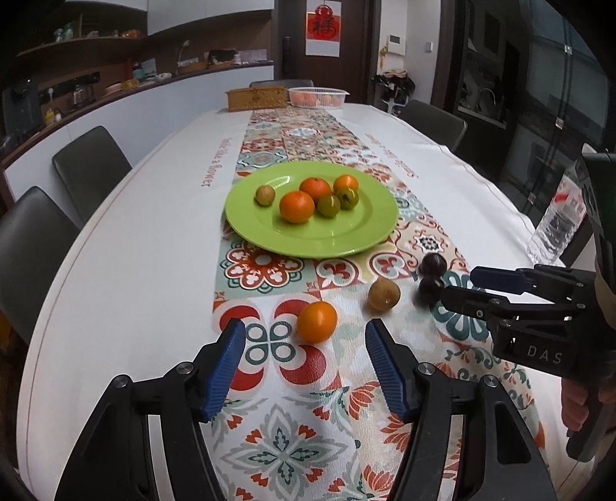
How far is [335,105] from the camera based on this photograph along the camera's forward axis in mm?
843

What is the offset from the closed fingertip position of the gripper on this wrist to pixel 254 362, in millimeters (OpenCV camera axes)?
(-39, 43, 39)

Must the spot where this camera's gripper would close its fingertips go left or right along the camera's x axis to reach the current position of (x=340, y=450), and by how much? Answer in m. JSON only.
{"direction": "right", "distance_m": 0.024}

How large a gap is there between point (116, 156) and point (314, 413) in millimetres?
1196

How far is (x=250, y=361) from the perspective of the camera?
0.170 meters

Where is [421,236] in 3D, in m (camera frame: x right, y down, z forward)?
(0.150, -0.033, 0.277)

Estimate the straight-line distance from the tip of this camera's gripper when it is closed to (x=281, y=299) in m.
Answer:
0.083

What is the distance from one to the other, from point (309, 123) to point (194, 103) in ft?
4.816

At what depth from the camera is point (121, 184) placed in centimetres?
39.4

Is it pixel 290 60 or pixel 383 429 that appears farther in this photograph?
pixel 290 60

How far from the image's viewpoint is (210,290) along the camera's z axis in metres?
0.216

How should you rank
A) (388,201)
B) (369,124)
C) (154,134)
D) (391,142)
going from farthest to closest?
(154,134)
(369,124)
(391,142)
(388,201)

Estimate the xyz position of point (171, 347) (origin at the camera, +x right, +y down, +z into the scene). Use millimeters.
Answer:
(-116, 74, 172)

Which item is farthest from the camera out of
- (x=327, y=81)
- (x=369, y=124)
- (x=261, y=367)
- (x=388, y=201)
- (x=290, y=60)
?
(x=327, y=81)

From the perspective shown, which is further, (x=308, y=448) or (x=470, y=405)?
(x=308, y=448)

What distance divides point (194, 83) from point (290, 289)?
1.986m

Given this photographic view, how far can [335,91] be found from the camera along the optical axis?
898 millimetres

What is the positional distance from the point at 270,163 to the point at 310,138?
0.178 meters

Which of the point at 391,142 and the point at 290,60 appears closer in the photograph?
the point at 391,142

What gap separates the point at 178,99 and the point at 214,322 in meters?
2.017

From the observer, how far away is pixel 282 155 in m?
0.441

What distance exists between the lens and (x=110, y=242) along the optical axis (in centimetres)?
26.5

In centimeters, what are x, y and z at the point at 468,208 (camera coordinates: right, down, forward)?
(28.9, -9.5, 33.9)

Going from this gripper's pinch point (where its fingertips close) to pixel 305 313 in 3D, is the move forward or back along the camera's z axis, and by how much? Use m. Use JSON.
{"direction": "forward", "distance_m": 0.043}

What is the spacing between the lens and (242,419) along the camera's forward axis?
0.137 metres

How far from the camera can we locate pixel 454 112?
1.385 m

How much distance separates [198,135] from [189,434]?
765 millimetres
